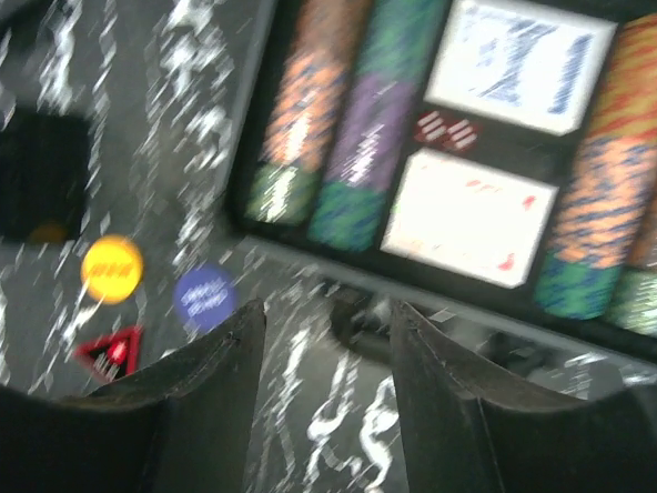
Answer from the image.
distance camera the point at <559, 41>
No need to be exact.
=> About 27 cm
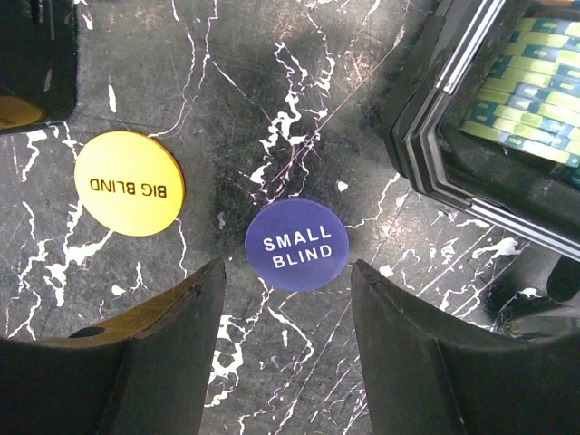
distance camera the point at <523, 65>
No need to be exact.
=> About 10 cm
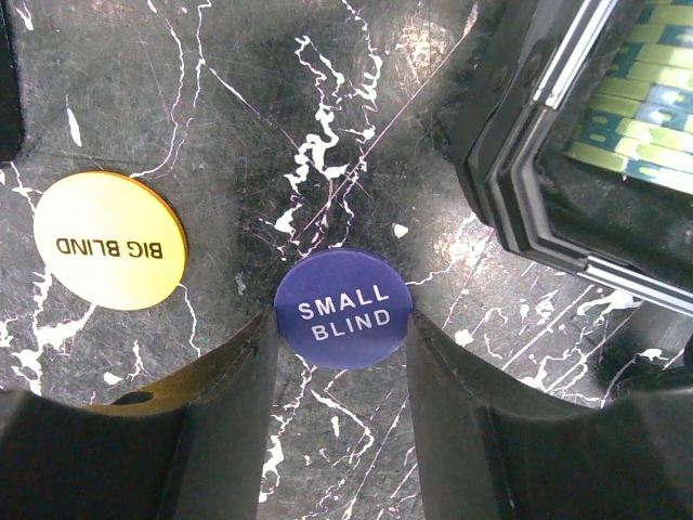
distance camera the point at <322, 415>
No need to be exact.
=> About 17 cm
